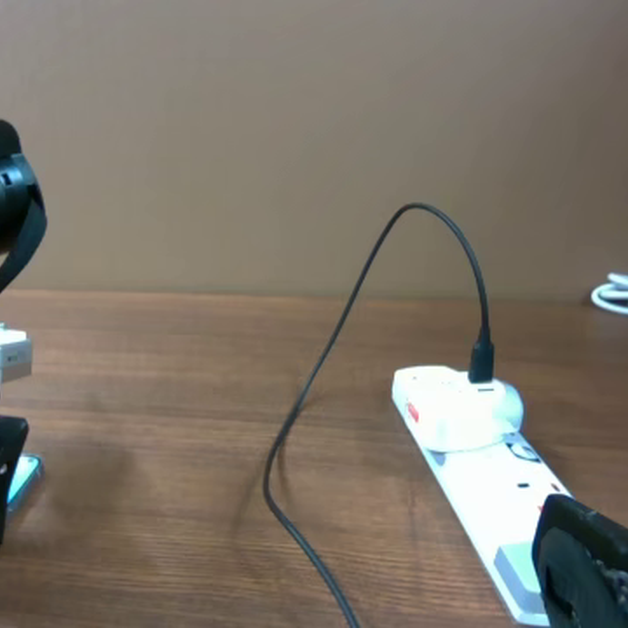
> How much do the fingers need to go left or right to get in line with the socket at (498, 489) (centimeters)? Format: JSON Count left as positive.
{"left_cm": -13.6}
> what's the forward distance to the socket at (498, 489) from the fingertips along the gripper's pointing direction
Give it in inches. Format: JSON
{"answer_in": 7.3}
